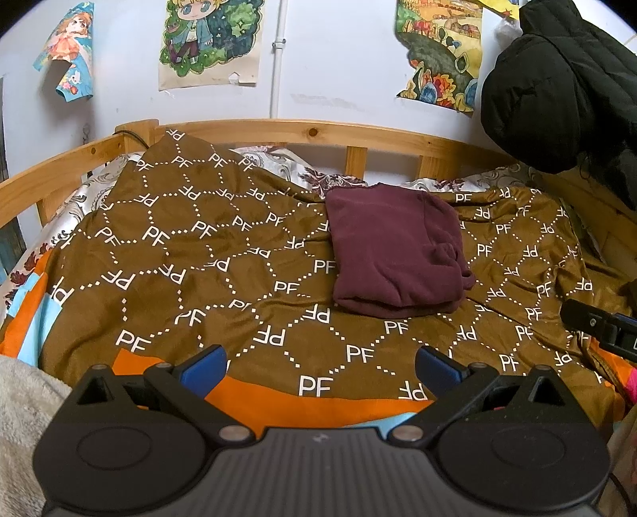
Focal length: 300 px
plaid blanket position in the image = Not in frame
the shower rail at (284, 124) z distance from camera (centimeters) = Not in this picture
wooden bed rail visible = Yes
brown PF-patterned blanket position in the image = (191, 255)
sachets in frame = No
